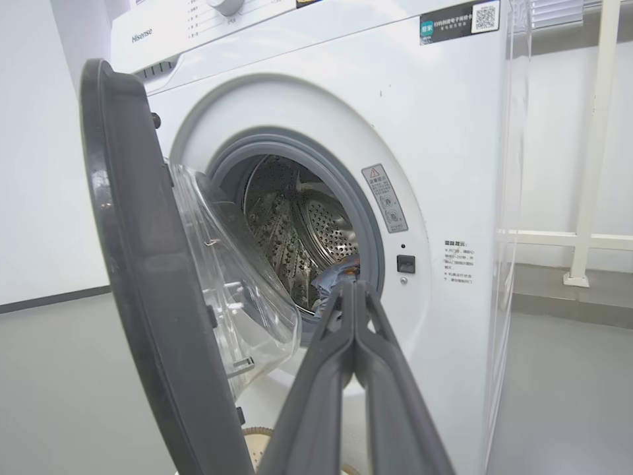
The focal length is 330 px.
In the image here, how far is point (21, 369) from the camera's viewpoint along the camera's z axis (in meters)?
1.106

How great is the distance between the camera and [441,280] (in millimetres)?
318

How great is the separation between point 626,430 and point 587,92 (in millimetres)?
844

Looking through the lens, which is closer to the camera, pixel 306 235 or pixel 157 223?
pixel 157 223

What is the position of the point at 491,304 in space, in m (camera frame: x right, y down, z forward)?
(0.170, 0.065, 0.299)

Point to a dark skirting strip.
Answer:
(14, 307)

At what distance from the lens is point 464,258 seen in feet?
0.979

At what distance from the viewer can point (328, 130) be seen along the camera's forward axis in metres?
0.359

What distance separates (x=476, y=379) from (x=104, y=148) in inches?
14.81

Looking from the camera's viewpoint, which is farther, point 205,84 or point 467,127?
point 205,84

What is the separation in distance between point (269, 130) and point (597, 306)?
39.65 inches

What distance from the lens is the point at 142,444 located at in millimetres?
736

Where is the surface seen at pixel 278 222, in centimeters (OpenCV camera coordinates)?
(-7.9, -3.1, 70.1)

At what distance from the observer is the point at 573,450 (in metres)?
0.538

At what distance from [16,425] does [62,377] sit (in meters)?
0.186

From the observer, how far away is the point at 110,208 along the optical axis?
174mm

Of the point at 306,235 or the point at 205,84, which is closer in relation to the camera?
the point at 205,84

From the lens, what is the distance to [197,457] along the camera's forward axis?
187mm
